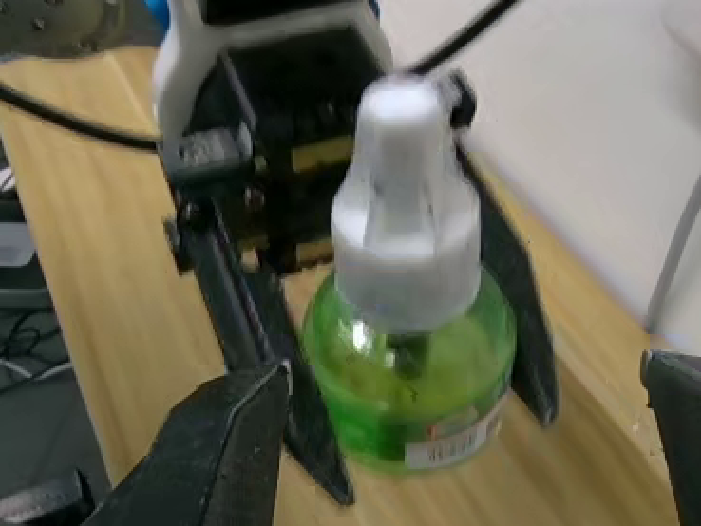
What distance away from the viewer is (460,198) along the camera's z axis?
124 mm

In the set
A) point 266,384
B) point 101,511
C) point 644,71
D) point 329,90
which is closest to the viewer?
point 101,511

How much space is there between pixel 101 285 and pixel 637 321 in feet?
1.052

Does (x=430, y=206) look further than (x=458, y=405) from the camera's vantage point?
No

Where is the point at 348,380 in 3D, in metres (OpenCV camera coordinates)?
(0.000, 0.024, 0.147)

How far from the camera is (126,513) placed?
67 millimetres

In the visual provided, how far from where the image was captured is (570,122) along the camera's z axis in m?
0.425

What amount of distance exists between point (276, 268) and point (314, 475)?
6.1 centimetres

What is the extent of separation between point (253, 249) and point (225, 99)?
0.121ft

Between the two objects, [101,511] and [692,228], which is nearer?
[101,511]

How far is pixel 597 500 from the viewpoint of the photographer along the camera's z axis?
0.343 metres

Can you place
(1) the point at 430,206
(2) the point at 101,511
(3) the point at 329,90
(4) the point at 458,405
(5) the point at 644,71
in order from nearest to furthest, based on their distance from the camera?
(2) the point at 101,511
(1) the point at 430,206
(4) the point at 458,405
(3) the point at 329,90
(5) the point at 644,71

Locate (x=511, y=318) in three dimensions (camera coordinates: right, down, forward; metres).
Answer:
(0.035, 0.012, 0.159)

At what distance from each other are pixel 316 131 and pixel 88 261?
0.342 meters

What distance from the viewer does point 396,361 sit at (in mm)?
142

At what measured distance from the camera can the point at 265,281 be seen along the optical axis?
0.578ft

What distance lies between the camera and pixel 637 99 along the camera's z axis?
0.365m

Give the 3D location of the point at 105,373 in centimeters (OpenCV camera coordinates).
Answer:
(-13.3, 6.0, 41.1)

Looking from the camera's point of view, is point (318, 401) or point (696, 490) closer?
point (696, 490)

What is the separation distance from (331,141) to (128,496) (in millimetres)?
117

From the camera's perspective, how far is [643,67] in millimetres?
355

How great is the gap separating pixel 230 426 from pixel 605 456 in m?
0.323

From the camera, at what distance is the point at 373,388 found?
0.145 m
